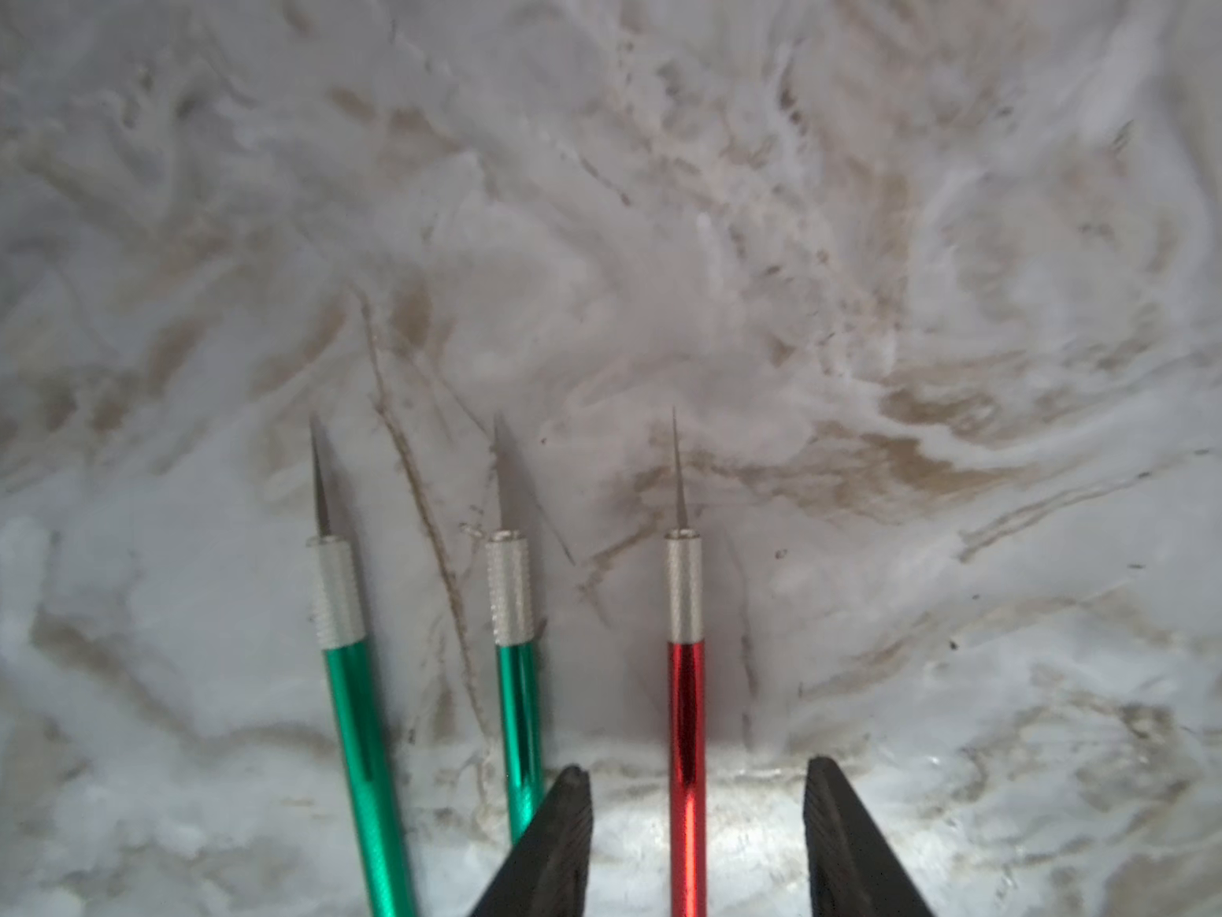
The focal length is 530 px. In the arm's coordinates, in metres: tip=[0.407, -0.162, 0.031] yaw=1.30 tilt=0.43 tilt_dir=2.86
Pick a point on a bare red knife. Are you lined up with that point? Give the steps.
Bare red knife: at (685, 695)
Spot straight below the gripper: (690, 748)
Error right in the picture ~ -0.001 m
Error up in the picture ~ 0.010 m
Picture right, in the arm's axes = (cos(yaw), sin(yaw)) = (cos(1.30), sin(1.30)) = (0.267, 0.964)
Picture up, in the arm's axes = (-sin(yaw), cos(yaw)) = (-0.964, 0.267)
Move = error right * picture right + error up * picture up = -0.001 * (0.267, 0.964) + 0.010 * (-0.964, 0.267) = (-0.010, 0.002) m
Goal = tip + move = (0.407, -0.162) + (-0.010, 0.002) = (0.397, -0.160) m
Distance to move = sqrt((-0.010)**2 + 0.002**2) = 0.010 m
Lined up (within 0.02 m)? 0.010 < 0.02, so yes
